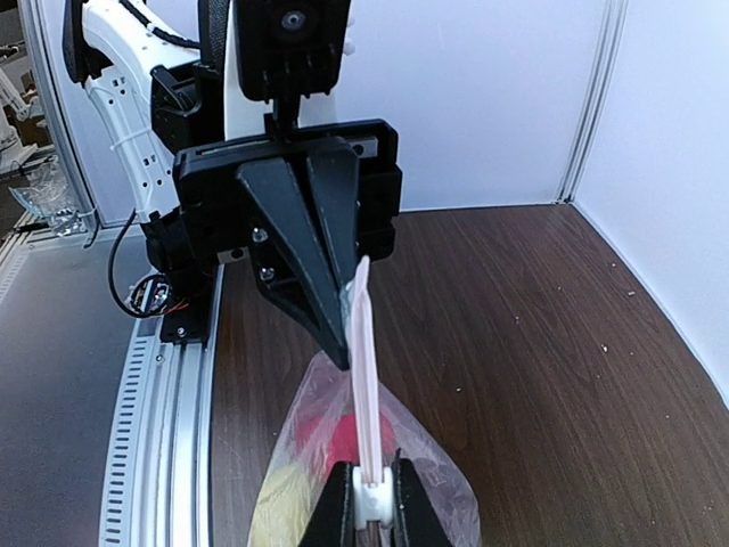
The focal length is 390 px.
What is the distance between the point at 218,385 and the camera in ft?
1.386

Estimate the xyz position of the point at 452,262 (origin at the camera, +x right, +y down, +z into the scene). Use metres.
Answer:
(0.130, -0.014, 0.602)

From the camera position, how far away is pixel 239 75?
0.115m

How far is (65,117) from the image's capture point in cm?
48.3

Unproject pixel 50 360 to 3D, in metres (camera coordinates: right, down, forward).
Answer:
(-0.460, 0.129, 0.414)

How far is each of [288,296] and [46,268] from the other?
27.58 inches

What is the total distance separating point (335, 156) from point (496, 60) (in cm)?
59.7

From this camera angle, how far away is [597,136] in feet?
2.222

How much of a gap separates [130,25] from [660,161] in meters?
0.776

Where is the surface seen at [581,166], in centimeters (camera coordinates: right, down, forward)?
(46.3, -22.8, 73.9)

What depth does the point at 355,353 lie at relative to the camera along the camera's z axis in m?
0.101

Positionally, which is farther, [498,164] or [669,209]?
[498,164]

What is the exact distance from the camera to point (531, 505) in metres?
0.326

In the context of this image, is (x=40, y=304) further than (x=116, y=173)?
No

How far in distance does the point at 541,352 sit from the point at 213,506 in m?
0.435

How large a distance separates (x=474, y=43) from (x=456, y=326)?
464mm

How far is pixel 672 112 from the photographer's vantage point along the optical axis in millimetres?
475

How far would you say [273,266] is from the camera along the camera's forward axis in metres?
0.158

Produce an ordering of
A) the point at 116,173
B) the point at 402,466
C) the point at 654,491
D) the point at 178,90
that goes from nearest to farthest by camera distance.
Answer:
1. the point at 402,466
2. the point at 178,90
3. the point at 654,491
4. the point at 116,173

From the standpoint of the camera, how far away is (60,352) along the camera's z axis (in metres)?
0.427

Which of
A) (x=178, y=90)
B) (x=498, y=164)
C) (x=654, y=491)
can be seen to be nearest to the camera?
(x=178, y=90)

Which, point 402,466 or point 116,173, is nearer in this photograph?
point 402,466

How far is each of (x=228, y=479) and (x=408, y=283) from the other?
0.359 metres
